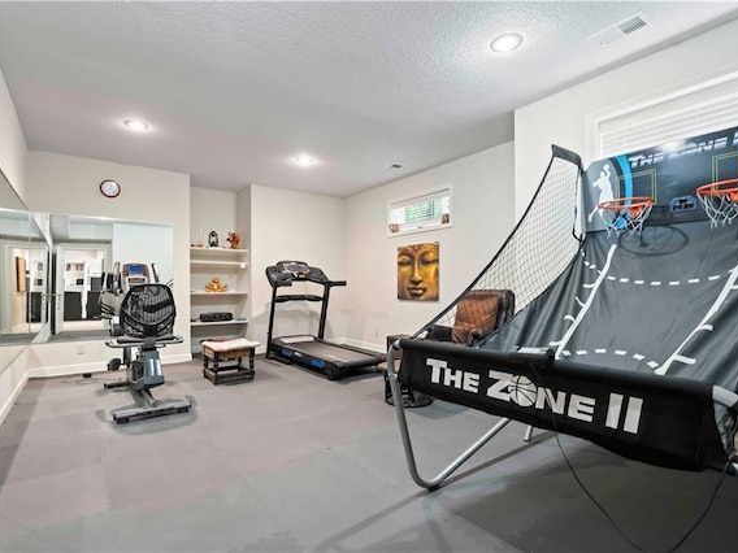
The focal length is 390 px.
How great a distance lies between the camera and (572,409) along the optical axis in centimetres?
151

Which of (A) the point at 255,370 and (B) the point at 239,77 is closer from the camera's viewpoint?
(B) the point at 239,77

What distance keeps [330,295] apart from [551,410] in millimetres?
6299

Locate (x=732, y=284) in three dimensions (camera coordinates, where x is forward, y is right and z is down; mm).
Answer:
(2015, 1802, 42)

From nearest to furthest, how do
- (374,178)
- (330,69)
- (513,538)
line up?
(513,538) < (330,69) < (374,178)

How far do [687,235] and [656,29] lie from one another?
1545mm

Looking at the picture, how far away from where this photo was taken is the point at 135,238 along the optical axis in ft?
18.4

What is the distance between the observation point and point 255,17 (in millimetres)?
2569

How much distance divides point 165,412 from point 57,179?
384 cm

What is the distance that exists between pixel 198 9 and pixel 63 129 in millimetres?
3001

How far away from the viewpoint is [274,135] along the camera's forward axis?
4.65 meters

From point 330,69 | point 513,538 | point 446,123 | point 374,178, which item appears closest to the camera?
point 513,538

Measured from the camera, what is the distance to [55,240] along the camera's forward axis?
5.07m

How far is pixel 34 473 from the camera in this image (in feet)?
7.90

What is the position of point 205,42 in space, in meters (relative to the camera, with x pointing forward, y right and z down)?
(2.81, -1.21, -1.74)

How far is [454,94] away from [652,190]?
1858 mm

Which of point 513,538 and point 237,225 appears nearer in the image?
point 513,538

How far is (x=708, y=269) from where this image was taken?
2204 mm

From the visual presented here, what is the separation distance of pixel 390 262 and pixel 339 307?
161 centimetres

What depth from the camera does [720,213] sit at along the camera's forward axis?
2.48 m

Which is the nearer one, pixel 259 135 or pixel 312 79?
pixel 312 79

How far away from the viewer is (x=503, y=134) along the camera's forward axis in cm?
474

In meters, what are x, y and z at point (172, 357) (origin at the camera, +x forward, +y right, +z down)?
(5.84, -3.05, 1.25)
